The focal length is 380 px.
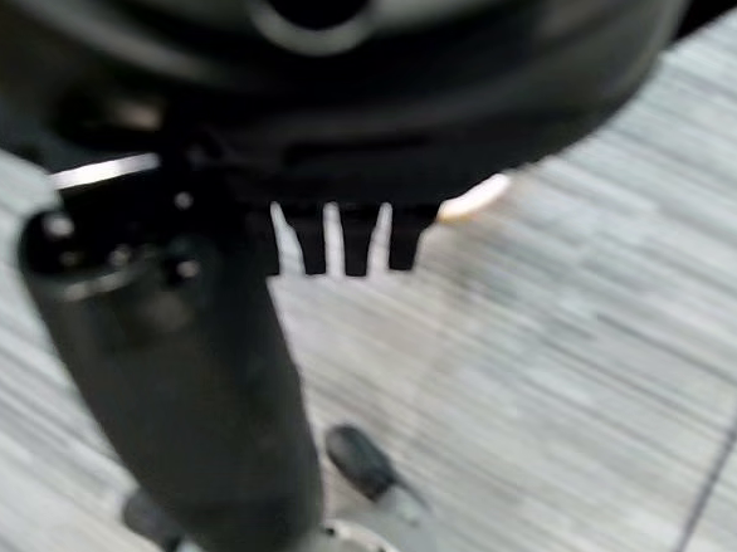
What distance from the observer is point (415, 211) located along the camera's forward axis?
10.4cm

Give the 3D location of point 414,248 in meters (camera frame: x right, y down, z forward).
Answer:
(0.015, -0.009, 0.123)

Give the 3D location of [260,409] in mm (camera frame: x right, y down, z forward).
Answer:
(-21, 25, 71)

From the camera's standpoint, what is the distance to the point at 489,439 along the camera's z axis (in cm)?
55.4

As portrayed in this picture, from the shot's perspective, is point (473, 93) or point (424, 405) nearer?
point (473, 93)

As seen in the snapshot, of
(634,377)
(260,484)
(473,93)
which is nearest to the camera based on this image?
(473,93)

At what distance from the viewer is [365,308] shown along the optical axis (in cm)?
59.6

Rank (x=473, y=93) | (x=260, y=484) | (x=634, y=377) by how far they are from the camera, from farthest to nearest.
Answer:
1. (x=634, y=377)
2. (x=260, y=484)
3. (x=473, y=93)

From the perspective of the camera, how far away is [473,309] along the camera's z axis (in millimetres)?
577

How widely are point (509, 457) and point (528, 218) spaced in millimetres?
353

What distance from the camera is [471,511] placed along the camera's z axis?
0.546 meters

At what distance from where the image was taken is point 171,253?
5.6cm

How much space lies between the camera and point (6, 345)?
652 mm

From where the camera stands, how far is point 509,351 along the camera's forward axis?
566mm

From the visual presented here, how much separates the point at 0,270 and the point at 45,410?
27.6 centimetres

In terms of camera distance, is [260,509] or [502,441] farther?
[502,441]

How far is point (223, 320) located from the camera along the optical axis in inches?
2.45

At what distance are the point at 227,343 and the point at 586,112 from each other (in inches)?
2.61

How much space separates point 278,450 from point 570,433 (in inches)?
23.20

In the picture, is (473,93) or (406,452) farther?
(406,452)

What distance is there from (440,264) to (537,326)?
16.7 centimetres

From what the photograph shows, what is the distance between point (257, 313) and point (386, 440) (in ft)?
1.831

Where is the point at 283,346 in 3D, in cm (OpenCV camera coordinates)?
(-1.8, 1.5, 7.9)
